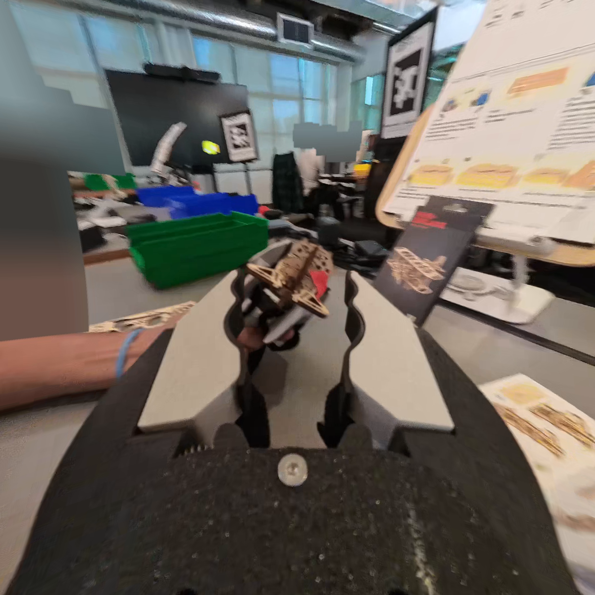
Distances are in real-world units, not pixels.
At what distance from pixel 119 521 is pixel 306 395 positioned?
0.794 ft

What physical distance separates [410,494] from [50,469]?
306 millimetres

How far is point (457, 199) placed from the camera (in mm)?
374

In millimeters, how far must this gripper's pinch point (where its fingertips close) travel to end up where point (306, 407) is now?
167

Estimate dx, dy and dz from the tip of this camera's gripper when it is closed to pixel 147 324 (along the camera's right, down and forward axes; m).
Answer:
(-0.242, 0.059, 0.253)

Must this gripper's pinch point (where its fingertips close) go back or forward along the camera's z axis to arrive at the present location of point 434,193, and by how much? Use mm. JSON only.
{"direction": "forward", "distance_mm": 261}

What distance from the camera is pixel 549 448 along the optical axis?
0.682 ft

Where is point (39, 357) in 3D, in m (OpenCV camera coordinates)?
(-0.266, 0.062, 0.257)

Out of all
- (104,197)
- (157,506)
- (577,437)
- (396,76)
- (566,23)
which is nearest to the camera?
(157,506)

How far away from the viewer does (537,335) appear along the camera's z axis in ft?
1.131

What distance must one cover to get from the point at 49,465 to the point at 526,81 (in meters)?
0.713

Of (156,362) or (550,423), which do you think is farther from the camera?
(550,423)

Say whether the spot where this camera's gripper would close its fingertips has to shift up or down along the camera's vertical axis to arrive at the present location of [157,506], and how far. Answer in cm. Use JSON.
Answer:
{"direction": "down", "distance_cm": 5.3}

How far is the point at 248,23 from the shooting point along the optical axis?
149.21 inches

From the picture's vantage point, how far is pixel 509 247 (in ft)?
1.064

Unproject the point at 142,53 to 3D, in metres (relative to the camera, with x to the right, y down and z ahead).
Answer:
(-2.354, -3.711, 3.796)

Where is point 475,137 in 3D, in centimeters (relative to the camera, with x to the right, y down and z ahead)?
(27.5, -24.8, 38.6)

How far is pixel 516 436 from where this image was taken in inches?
8.53

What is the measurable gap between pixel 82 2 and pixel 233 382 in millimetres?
5264

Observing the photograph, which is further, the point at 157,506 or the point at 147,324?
the point at 147,324

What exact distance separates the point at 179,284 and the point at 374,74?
256.71 inches

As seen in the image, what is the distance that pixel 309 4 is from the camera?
12.551 ft

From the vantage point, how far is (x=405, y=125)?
84.5cm

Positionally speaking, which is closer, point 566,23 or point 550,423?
point 550,423

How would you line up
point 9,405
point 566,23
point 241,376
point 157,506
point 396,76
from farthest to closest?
point 396,76, point 566,23, point 9,405, point 241,376, point 157,506

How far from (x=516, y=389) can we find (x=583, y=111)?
13.52 inches

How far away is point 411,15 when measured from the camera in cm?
387.5
